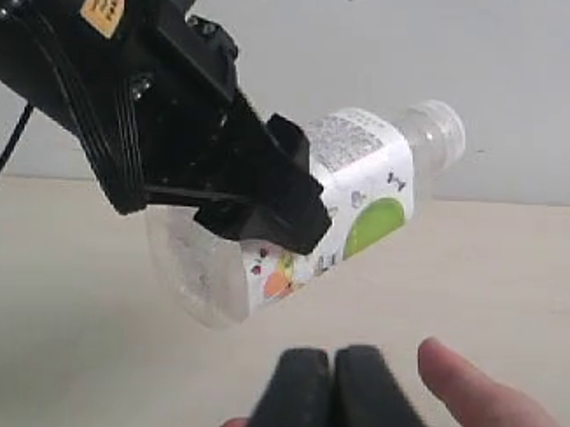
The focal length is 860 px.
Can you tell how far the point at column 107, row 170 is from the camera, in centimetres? About 29.7 cm
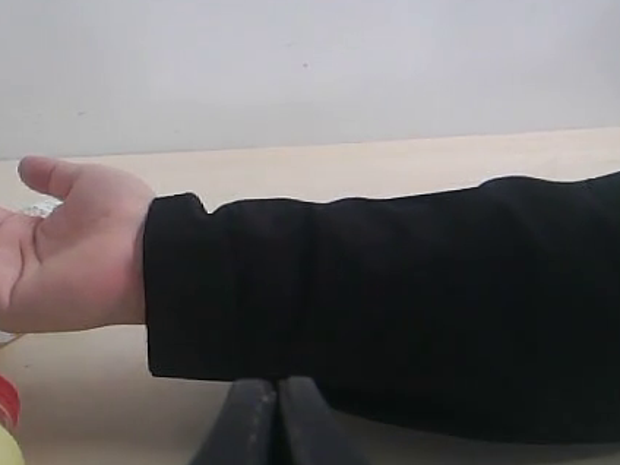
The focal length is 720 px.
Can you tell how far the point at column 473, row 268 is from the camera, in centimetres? About 29.3 cm
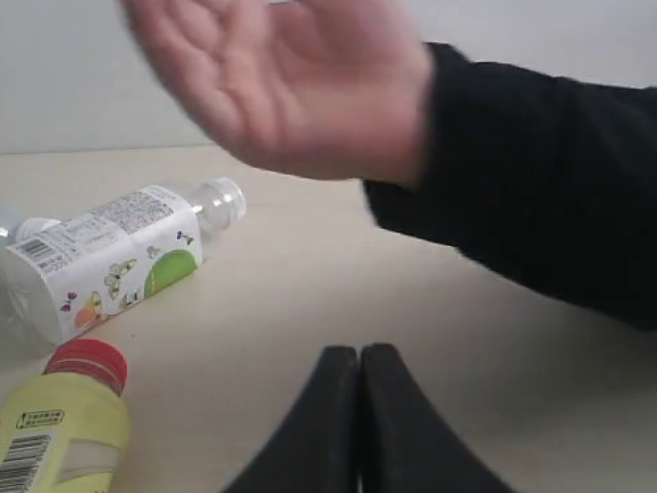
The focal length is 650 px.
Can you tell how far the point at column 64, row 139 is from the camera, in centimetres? About 69.3 cm
